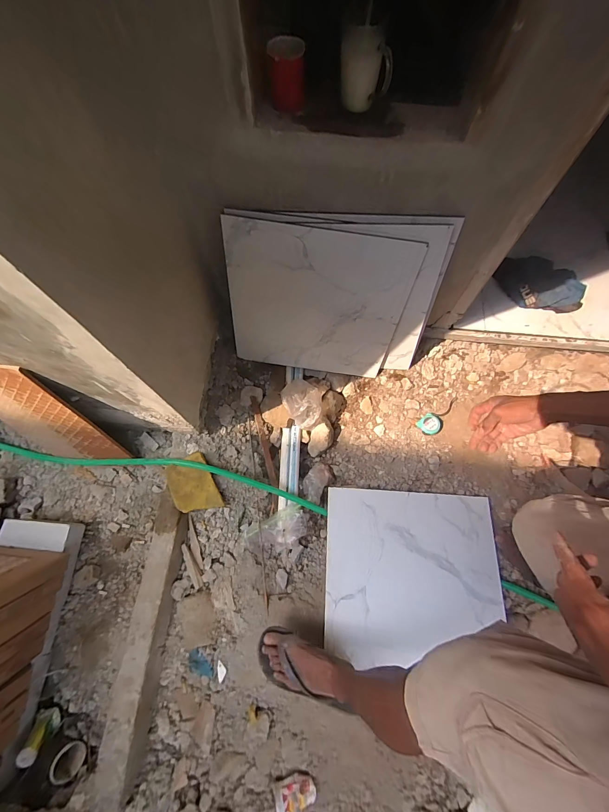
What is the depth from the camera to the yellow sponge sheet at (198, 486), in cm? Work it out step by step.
Edges: (193, 453), (218, 508)
Physical size across the view: about 18.2 cm
Apparent size = sqrt((218 - 193)^2 + (508 - 453)^2) = 60 px
Focal length: about 330 px
Depth = focal length * physical size / apparent size = 330 * 18.2 / 60 = 100.1 cm
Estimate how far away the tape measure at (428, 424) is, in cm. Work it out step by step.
Edges: (416, 424), (442, 424)
Physical size across the view: about 8.9 cm
Apparent size = 442 - 416 = 26 px
Depth = focal length * physical size / apparent size = 330 * 8.9 / 26 = 113.0 cm
